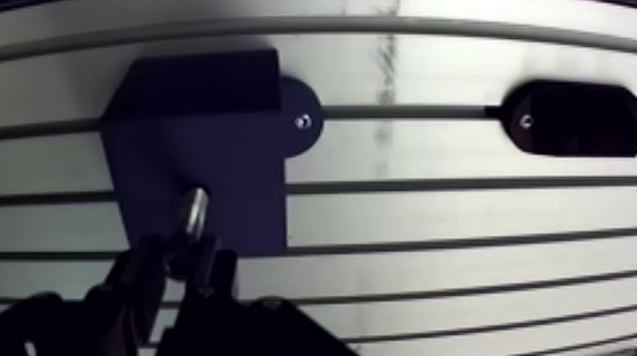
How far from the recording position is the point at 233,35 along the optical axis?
0.794ft

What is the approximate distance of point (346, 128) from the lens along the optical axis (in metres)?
0.28

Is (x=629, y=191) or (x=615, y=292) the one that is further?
(x=615, y=292)

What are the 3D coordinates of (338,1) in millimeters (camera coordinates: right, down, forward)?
(11, -86, 236)

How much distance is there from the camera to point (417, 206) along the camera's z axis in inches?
12.33

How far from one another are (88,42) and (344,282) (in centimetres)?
22.8

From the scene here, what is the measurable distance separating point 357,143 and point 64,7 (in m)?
0.17

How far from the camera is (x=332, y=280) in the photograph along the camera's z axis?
0.34 meters

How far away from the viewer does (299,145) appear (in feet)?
0.88

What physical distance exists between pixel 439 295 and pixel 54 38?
314 mm

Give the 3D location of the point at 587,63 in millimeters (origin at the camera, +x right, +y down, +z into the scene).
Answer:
(161, -69, 263)

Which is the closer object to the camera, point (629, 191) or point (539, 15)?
point (539, 15)

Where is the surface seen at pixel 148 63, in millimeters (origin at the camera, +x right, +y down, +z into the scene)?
(-83, -58, 234)

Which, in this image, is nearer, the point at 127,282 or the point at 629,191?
the point at 127,282

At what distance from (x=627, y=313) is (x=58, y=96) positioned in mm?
508

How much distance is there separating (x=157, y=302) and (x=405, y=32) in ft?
0.58

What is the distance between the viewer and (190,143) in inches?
7.68

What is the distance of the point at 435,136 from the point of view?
28.5 centimetres

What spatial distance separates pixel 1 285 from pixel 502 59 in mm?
381

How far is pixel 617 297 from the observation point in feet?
1.29

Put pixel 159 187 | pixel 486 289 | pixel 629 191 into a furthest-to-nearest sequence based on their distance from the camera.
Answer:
1. pixel 486 289
2. pixel 629 191
3. pixel 159 187

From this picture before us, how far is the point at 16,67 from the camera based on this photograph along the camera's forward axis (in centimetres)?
23.4

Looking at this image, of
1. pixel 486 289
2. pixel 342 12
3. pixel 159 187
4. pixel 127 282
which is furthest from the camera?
pixel 486 289
